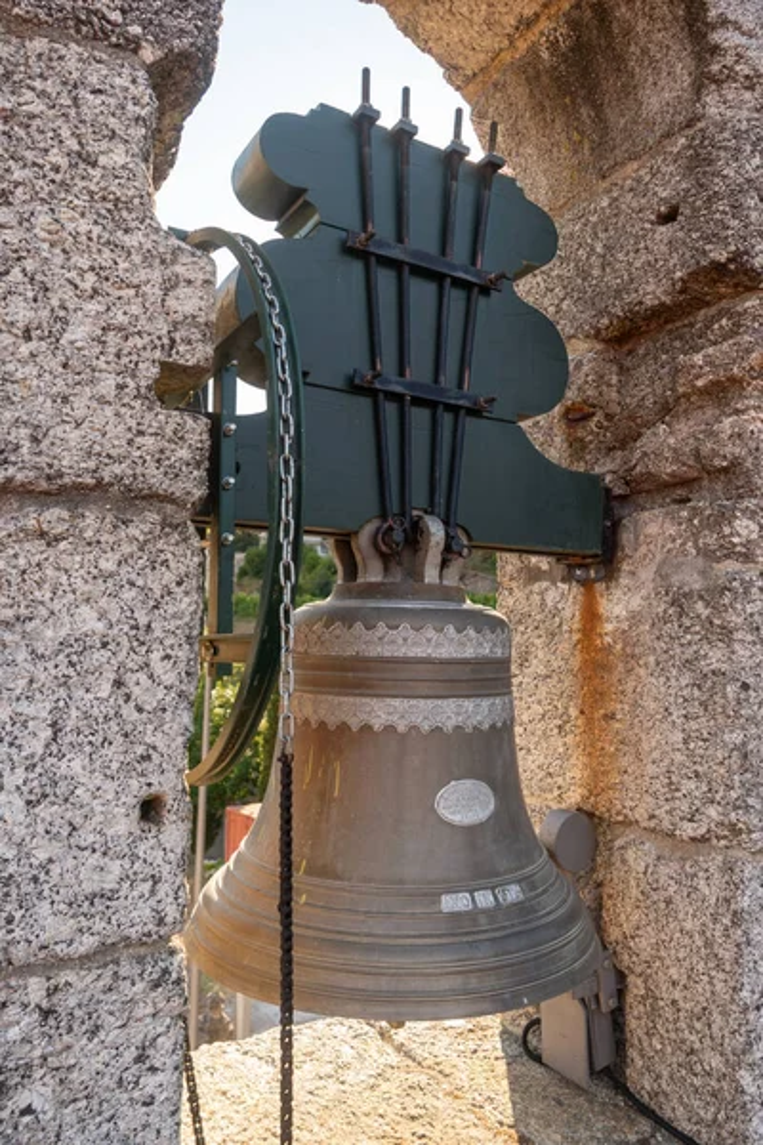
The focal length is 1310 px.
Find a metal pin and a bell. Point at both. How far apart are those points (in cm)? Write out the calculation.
Metal pin: pixel (372, 277), depth ≈ 229.3 cm
Bell: pixel (399, 817), depth ≈ 209.9 cm
Offset across the image ≈ 91.1 cm
Depth offset = 229.3 - 209.9 = 19.4 cm
Total distance = sqrt(offset across the image^2 + depth offset^2) = sqrt(91.1^2 + 19.4^2) = 93.1 cm
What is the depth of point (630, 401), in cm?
278.6
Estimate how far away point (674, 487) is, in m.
2.65
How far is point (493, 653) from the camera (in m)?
2.19
